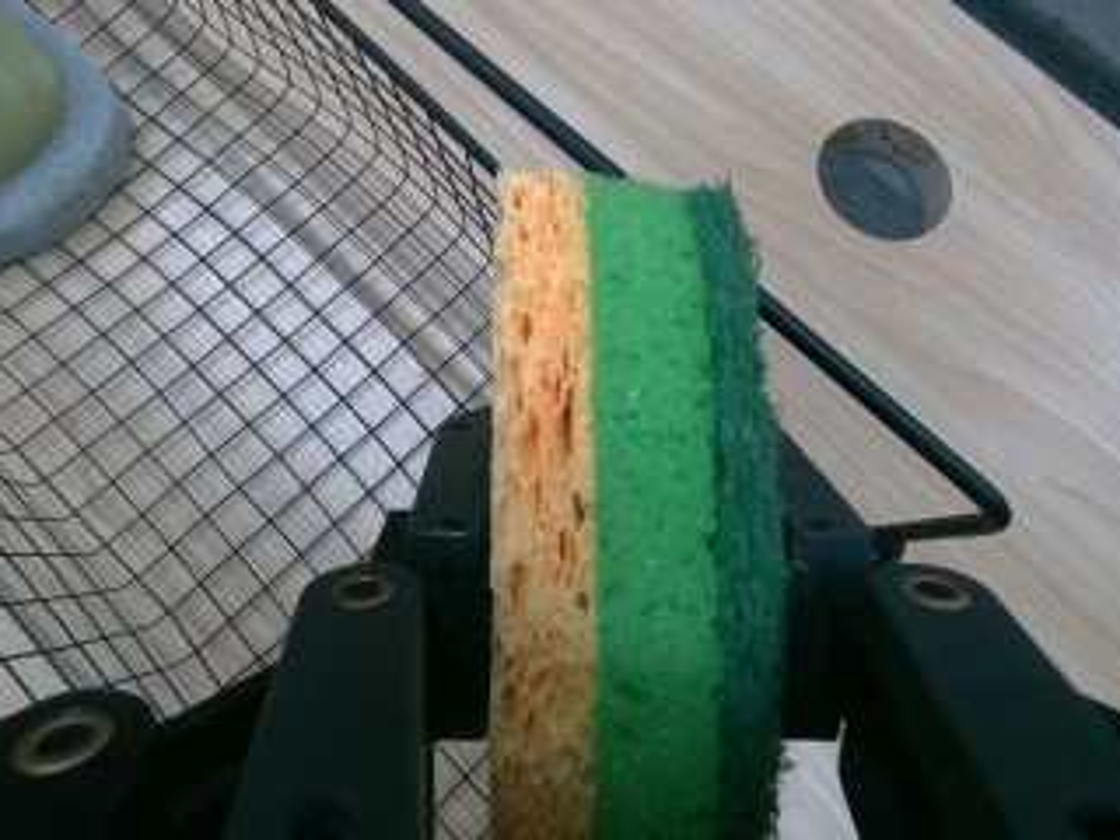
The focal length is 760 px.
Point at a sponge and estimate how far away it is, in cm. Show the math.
Location: (638, 551)
Edges: (493, 505), (773, 507)
Size in pixels = √((773 - 493)² + (507 - 505)²) = 280 px
Real size ≈ 2.6 cm
Depth = focal length × real size / size in pixels = 760 × 2.6 / 280 = 7.1 cm
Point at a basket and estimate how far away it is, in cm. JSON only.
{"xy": [117, 425], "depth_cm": 22.3}
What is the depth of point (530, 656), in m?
0.07
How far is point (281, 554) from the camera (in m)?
0.22
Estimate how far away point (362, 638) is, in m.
0.07
